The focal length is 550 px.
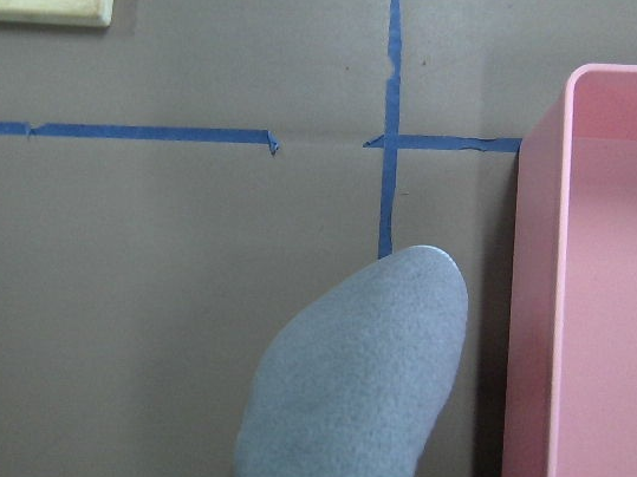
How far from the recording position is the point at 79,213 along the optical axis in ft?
1.312

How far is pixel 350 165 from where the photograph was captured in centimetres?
39.5

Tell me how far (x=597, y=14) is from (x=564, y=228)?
8.19 inches

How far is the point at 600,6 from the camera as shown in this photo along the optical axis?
1.301ft

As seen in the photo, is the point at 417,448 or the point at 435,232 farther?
the point at 435,232

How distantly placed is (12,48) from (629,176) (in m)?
0.461

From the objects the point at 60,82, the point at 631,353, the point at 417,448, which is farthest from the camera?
the point at 60,82

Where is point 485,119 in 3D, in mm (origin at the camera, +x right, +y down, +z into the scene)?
(119, -85, 394)

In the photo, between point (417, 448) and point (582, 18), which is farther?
point (582, 18)

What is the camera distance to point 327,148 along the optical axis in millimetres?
397

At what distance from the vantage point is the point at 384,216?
1.286 feet

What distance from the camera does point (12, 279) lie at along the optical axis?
0.399 m

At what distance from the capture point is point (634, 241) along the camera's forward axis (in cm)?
38.1

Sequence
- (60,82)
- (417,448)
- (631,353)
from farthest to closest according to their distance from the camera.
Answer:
(60,82)
(631,353)
(417,448)

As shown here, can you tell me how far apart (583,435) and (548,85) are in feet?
0.800

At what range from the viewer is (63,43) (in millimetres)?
409

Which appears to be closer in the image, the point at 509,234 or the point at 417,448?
the point at 417,448

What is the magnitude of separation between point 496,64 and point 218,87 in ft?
0.665

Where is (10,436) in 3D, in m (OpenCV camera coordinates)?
(-0.225, 0.144, 0.391)

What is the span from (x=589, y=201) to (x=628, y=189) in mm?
28

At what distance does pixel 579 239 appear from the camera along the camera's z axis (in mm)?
382

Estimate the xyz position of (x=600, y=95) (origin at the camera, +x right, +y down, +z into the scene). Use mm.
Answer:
(161, -82, 315)

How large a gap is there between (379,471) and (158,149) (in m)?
0.296
